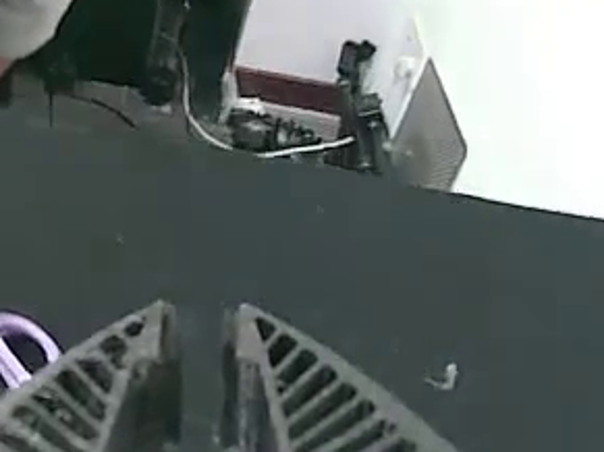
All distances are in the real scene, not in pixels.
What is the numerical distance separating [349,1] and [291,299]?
1.44 metres

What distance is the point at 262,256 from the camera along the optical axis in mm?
514

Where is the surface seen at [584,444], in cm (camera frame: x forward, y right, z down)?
(47.1, 13.5, 10.5)

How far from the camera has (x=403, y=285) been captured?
1.716ft

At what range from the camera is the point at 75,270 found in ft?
1.55

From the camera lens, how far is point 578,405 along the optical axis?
0.49 m

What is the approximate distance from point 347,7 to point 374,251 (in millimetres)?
1396

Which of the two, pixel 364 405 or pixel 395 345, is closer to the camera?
pixel 364 405

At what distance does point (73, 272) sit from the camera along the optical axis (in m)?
0.47

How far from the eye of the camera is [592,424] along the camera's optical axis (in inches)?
18.93

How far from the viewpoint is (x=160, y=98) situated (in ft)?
6.14

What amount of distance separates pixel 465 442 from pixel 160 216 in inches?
7.76

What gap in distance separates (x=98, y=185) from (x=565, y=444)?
276 millimetres

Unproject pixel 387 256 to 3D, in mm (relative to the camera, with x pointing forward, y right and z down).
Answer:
(537, 48, 17)

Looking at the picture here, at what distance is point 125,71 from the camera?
181.5cm

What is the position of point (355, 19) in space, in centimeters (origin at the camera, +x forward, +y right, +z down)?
(187.4, 10.9, -41.5)

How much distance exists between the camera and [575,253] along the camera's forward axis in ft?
1.90

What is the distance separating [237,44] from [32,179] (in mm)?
1483

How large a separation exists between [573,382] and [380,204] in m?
0.15
